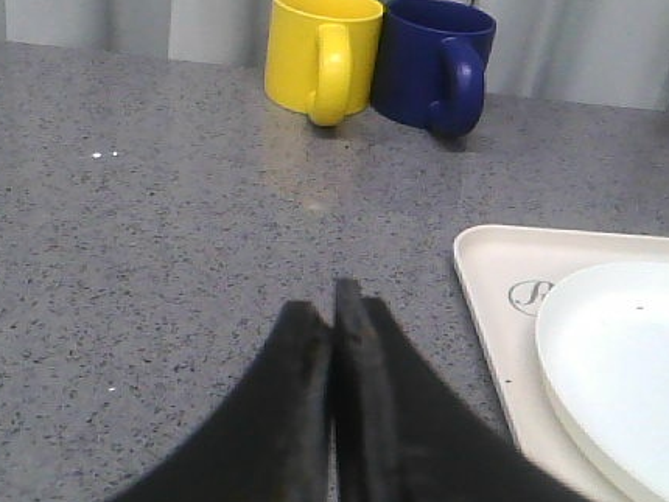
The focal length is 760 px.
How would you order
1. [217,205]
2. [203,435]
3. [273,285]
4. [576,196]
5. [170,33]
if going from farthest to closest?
[170,33], [576,196], [217,205], [273,285], [203,435]

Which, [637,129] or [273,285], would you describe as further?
[637,129]

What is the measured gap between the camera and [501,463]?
0.076m

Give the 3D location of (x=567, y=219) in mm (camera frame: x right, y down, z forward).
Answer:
(154, -21, 506)

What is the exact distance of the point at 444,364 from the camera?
1.228ft

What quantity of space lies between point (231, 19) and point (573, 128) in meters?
0.304

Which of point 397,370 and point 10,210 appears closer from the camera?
point 397,370

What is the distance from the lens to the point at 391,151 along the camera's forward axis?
557 mm

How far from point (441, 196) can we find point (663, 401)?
0.194 metres

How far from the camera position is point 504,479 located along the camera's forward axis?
0.238 ft

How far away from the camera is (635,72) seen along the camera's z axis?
0.674m

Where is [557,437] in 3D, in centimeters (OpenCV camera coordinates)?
(9.7, 8.1, 34.5)

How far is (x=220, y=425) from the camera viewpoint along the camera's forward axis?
84 millimetres

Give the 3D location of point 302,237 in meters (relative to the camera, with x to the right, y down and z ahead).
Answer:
(-0.019, -0.008, 0.448)

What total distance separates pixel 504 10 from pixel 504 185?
0.623ft

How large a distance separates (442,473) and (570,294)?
35.7cm

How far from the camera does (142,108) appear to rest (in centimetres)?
56.2

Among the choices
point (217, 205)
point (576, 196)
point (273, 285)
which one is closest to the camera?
point (273, 285)

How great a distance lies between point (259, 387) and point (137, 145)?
44.7 cm

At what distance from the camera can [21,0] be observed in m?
0.618

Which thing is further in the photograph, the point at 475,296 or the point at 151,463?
the point at 475,296

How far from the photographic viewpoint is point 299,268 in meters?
0.424
